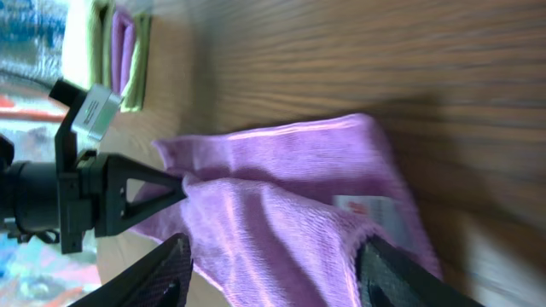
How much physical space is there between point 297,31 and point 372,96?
6.9 cm

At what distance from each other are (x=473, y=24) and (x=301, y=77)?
0.086m

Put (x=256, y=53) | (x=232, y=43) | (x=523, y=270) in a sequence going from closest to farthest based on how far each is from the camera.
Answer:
(x=523, y=270), (x=256, y=53), (x=232, y=43)

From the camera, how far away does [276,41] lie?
7.17 inches

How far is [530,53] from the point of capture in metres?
0.086

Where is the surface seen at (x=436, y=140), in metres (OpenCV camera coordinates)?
(0.065, -0.005, 0.107)

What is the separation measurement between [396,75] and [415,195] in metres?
0.052

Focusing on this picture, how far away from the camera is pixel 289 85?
0.173 metres

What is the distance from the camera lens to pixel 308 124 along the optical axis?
15.7 cm

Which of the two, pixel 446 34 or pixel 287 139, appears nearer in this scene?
pixel 446 34

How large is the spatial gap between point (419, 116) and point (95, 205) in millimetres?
241

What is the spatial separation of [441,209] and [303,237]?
0.068 m

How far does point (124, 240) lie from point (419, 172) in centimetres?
59.5

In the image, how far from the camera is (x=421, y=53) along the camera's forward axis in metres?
0.111

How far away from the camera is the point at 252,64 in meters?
0.203

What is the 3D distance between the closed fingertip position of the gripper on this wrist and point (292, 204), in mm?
60

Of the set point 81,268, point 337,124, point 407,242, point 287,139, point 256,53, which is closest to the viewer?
point 407,242

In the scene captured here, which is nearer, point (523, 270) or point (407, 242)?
point (523, 270)

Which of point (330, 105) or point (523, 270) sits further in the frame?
point (330, 105)

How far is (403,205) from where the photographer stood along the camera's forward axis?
115mm

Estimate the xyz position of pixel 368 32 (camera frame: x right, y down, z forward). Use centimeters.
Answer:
(4.6, -5.6, 13.0)

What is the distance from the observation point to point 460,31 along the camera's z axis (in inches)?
3.97

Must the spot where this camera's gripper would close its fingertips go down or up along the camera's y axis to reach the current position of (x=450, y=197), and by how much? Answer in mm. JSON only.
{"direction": "up", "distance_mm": 18}

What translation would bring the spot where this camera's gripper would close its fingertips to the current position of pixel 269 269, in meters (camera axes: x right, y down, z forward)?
(-0.001, 0.035, 0.069)

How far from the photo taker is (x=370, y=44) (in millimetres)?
129

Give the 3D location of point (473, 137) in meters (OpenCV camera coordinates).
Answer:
(0.072, -0.005, 0.098)

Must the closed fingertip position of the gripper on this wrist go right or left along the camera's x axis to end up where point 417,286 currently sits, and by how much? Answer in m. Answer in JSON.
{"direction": "right", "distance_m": 0.032}
